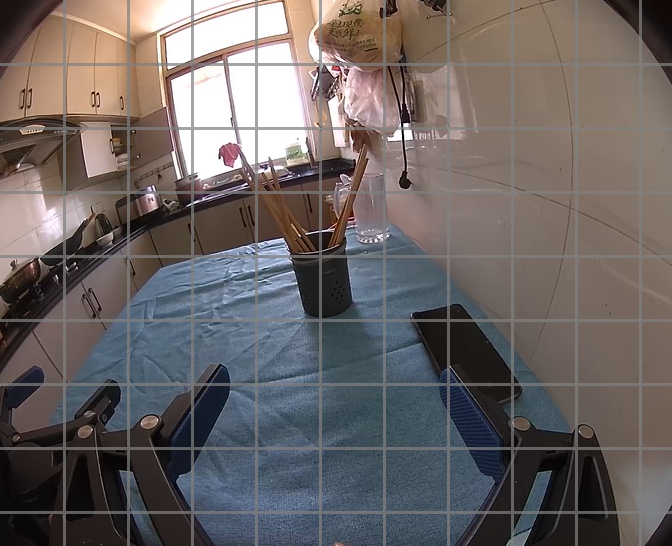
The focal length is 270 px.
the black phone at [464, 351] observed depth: 10.1 inches
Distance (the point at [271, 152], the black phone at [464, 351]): 82.9 inches
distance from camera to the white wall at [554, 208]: 10.5 inches
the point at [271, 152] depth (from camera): 76.7 inches
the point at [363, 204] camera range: 22.3 inches
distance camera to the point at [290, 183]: 59.2 inches
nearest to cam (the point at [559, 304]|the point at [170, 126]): the point at [559, 304]
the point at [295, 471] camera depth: 6.8 inches
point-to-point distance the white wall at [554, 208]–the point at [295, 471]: 17.0 inches
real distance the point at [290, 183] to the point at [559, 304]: 58.1 inches
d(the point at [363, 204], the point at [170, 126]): 82.2 inches
